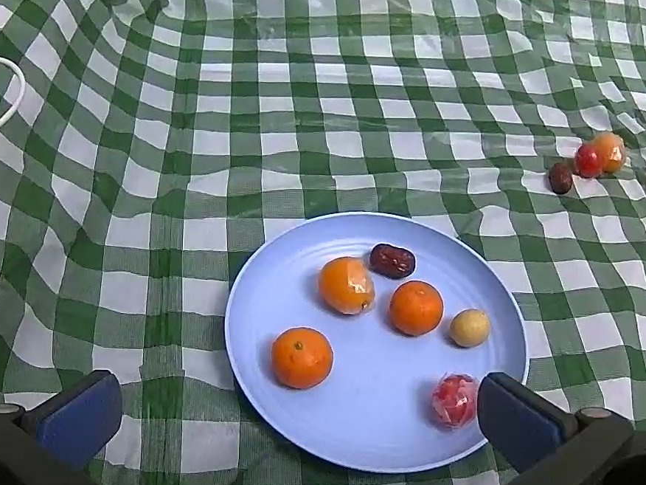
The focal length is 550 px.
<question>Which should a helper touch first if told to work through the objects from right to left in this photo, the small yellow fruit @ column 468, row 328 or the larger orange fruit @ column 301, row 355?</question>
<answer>the small yellow fruit</answer>
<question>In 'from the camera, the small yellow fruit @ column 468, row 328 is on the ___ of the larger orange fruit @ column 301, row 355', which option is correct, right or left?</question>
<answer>right</answer>
